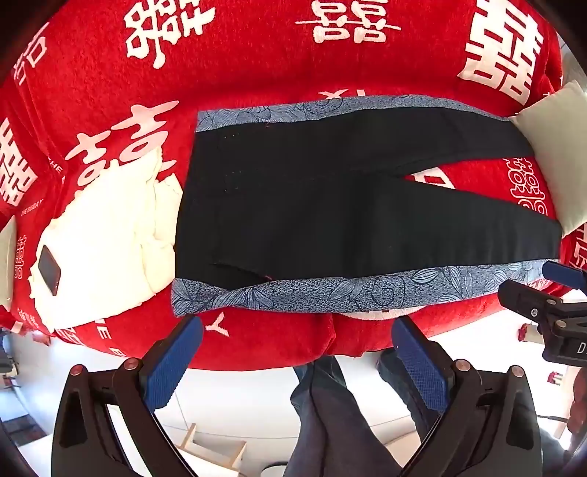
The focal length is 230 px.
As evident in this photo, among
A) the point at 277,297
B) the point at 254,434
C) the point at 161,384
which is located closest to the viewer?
the point at 161,384

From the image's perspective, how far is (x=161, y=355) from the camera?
0.072 meters

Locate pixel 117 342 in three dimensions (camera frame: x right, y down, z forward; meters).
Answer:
(-0.336, 0.181, 0.308)

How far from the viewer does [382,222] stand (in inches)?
10.11

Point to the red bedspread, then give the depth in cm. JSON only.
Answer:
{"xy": [256, 65], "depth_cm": 35.2}

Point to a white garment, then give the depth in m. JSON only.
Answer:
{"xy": [106, 235], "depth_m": 0.322}

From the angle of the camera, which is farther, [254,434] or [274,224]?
[254,434]

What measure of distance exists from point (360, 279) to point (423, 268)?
0.082 metres

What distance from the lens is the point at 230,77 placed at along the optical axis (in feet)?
1.209

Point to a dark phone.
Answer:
(49, 264)

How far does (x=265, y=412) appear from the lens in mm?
769

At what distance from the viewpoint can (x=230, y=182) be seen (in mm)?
342

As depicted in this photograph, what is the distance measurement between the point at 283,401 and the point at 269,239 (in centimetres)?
79.4

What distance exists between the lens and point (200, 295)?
0.934ft

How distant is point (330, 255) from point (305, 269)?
0.113ft

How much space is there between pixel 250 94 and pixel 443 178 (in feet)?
1.399

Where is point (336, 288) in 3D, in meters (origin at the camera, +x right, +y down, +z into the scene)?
(0.050, 0.047, 0.259)

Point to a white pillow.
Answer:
(561, 146)

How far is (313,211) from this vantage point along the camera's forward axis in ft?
1.002

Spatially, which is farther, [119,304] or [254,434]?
[254,434]

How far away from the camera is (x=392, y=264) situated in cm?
24.9
